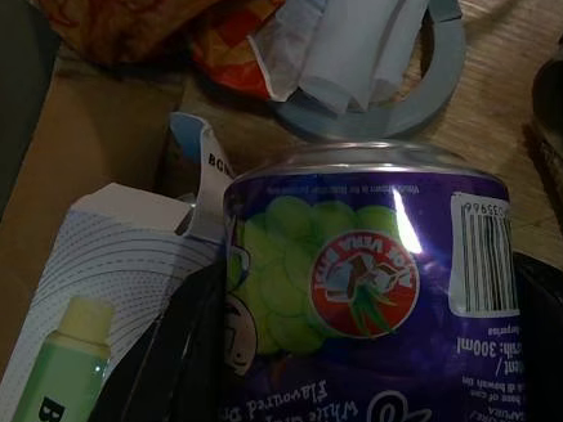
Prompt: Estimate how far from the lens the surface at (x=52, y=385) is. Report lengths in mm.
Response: 109

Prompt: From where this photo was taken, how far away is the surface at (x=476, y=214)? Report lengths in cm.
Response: 8.4

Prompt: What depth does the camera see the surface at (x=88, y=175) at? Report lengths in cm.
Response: 14.5

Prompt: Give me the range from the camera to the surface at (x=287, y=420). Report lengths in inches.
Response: 3.1

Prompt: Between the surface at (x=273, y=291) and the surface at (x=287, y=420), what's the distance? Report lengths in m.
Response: 0.019

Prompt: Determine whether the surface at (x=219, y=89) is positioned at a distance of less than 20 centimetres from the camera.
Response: yes

